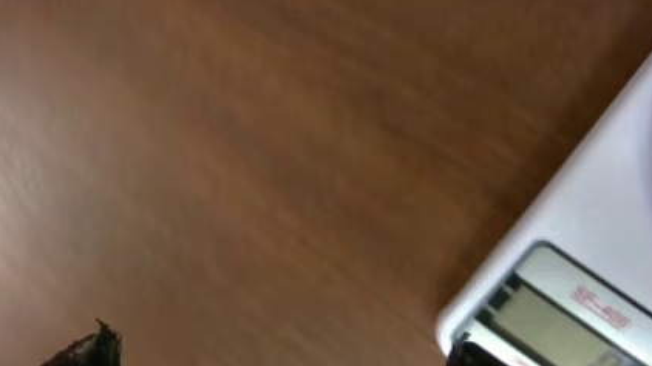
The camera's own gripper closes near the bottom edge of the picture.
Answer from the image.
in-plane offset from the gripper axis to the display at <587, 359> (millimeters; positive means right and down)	[115, 72]
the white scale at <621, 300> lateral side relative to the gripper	right
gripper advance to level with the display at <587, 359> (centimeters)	7.3
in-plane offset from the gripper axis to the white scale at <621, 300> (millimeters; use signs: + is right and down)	[124, 47]
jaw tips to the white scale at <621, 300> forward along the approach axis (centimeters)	7.8
